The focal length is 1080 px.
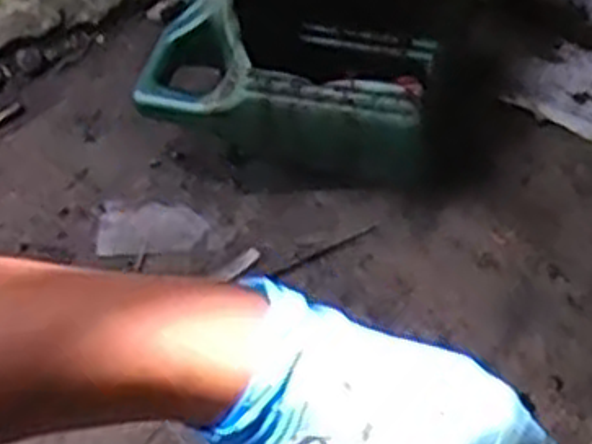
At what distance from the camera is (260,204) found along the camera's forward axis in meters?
0.977

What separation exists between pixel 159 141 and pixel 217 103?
0.331 ft

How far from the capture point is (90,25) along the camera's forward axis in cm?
113.7

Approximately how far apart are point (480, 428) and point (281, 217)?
0.656m

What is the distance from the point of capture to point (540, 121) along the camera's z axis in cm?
98.9

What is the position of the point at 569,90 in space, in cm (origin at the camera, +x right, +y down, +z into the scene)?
(25.9, -12.4, 100.4)

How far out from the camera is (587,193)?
95.0cm

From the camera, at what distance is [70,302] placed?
29.3 cm

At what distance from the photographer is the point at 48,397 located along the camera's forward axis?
11.70 inches

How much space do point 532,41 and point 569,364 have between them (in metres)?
0.349

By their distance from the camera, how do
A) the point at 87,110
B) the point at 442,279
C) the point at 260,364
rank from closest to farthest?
1. the point at 260,364
2. the point at 442,279
3. the point at 87,110

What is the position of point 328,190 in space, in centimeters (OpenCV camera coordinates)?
(3.0, -2.9, 97.2)

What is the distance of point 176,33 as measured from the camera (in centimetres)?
96.8

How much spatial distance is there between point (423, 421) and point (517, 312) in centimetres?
58.3

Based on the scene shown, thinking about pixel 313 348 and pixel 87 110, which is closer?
pixel 313 348

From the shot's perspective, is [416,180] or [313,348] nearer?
[313,348]

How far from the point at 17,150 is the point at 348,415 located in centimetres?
80.2

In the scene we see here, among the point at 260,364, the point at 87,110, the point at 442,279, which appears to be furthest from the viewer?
the point at 87,110

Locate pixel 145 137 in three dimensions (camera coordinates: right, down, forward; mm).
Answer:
(-140, -79, 1010)

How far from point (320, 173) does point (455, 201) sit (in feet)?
0.403

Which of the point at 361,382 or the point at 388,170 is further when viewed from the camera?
the point at 388,170

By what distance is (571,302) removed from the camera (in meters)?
0.884

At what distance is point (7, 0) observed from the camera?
114.6cm
